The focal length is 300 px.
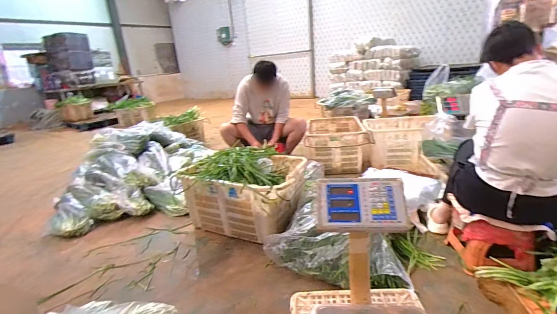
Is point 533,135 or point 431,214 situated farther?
point 431,214

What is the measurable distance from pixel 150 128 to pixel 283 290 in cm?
183.6

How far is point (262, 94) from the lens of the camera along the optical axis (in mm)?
2338

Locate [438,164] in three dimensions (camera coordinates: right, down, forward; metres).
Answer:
(0.985, 0.044, 1.830)

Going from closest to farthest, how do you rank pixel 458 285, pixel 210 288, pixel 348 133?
pixel 458 285
pixel 210 288
pixel 348 133

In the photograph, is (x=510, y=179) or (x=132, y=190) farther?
(x=132, y=190)

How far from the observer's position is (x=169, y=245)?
5.131 feet

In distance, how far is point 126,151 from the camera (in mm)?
2198

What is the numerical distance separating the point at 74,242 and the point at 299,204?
124.5 centimetres

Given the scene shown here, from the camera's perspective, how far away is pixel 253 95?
2.336m

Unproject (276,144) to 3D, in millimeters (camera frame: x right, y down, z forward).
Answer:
(-18, -105, 2421)

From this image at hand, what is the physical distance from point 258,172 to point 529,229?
1186 millimetres

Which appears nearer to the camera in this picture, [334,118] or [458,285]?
[458,285]

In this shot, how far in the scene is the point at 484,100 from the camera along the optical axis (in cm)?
108.1

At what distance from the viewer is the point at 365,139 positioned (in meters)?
2.132

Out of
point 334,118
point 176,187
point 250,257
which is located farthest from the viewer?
point 334,118

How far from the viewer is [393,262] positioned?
1145 mm

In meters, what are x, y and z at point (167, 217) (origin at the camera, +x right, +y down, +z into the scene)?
(-0.681, 0.373, 1.821)

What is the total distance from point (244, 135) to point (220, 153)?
1.882 ft

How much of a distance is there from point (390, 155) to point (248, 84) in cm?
119.2

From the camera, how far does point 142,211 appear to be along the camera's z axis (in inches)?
73.14

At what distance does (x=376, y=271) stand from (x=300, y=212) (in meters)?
0.438

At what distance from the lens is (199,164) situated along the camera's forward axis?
177.8cm
